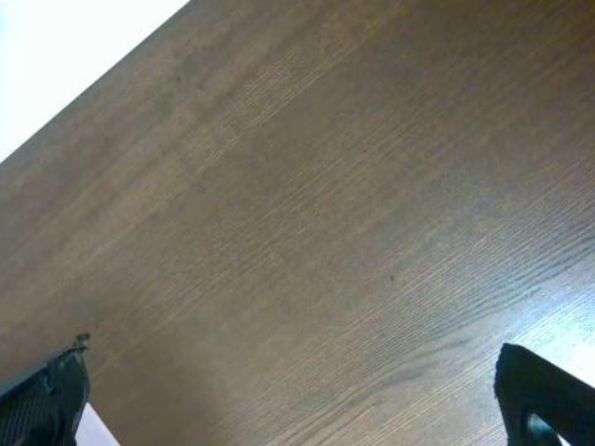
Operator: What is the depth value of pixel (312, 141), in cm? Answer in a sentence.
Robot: Measured from the camera, pixel (312, 141) is 38.0 cm away.
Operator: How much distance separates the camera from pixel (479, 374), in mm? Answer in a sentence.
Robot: From where the picture was taken, pixel (479, 374) is about 358 mm away.
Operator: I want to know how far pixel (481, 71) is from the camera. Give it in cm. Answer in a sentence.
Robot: From the lens, pixel (481, 71) is about 36.7 cm away.
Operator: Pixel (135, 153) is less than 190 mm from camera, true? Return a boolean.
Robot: false
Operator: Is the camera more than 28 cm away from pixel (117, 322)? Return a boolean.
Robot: true
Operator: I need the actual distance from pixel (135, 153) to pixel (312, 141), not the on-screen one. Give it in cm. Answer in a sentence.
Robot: The 3D distance between pixel (135, 153) and pixel (312, 141) comes to 17.8 cm.
